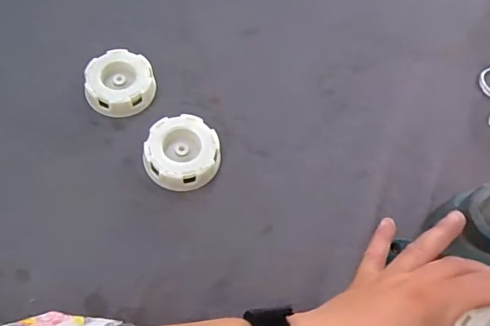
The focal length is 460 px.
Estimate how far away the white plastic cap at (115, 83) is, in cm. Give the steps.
Edges: (84, 83), (156, 83)
Real size ≈ 6.9 cm
Size in pixels = 156 − 84 = 72 px
Distance from the camera = focal length × real size ÷ size in pixels = 460 × 6.9 ÷ 72 = 44.1 cm
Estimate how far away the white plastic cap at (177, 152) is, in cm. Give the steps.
Edges: (142, 156), (221, 156)
Real size ≈ 6.9 cm
Size in pixels = 221 − 142 = 79 px
Distance from the camera = focal length × real size ÷ size in pixels = 460 × 6.9 ÷ 79 = 40.2 cm
